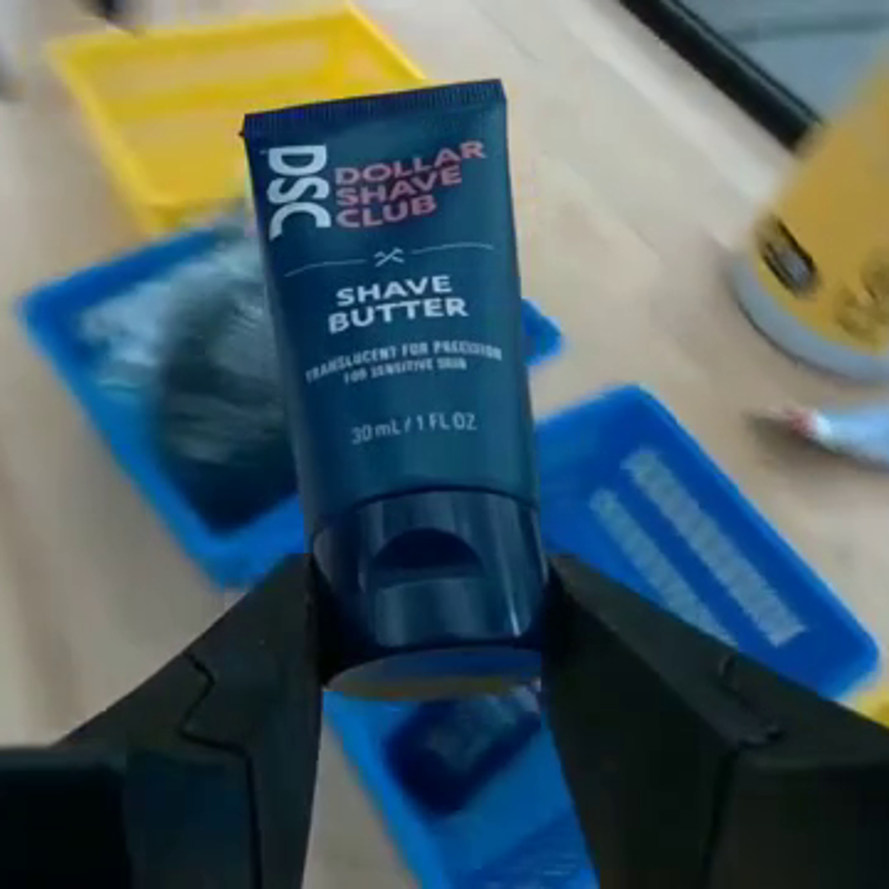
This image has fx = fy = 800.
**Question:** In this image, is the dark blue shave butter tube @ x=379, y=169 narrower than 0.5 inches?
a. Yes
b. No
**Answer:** b. No

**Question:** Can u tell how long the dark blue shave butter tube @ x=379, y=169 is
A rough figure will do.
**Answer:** 3 inches

